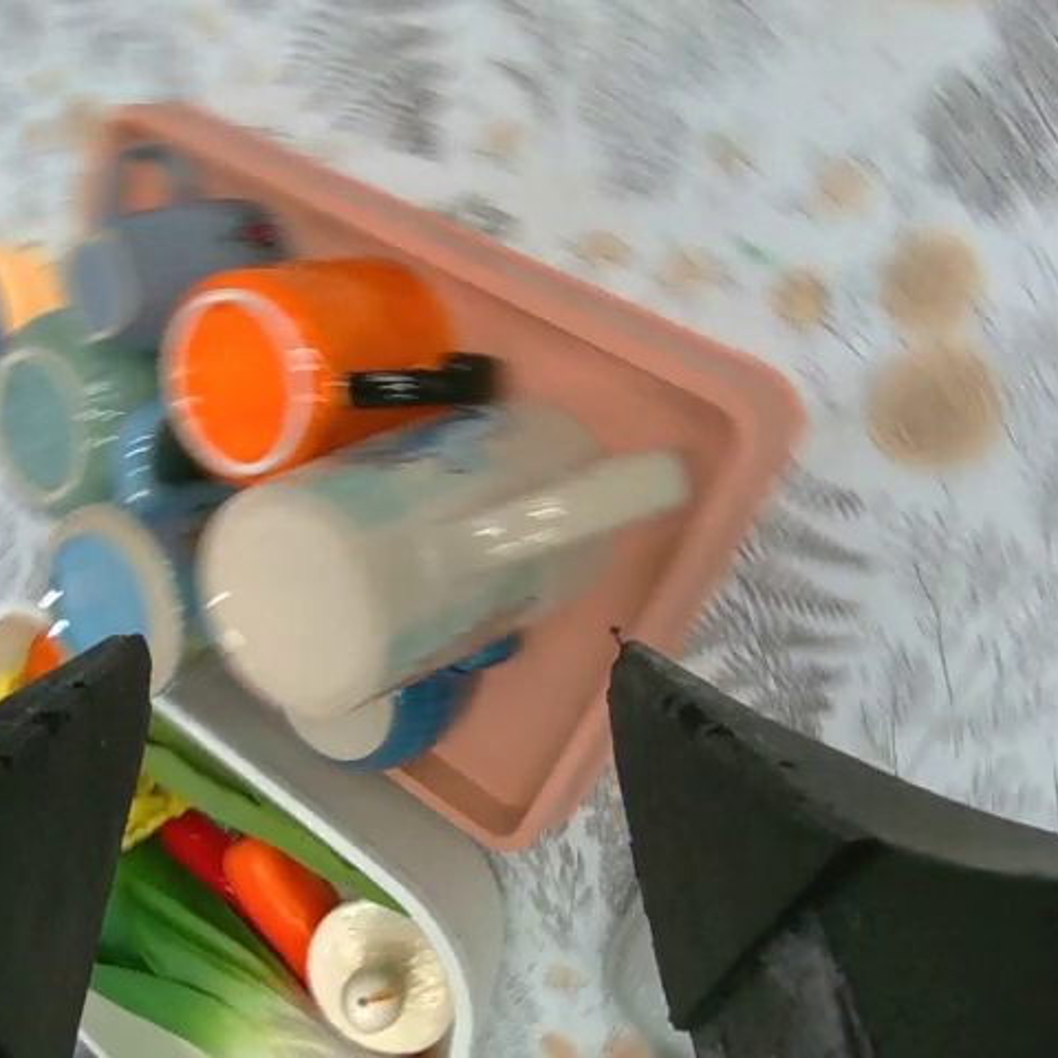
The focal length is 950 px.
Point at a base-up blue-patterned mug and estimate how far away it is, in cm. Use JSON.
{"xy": [395, 565], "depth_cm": 26.8}
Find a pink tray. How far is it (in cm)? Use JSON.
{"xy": [684, 419], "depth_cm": 34.5}
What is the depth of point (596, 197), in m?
0.363
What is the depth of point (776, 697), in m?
0.365
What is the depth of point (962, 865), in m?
0.062
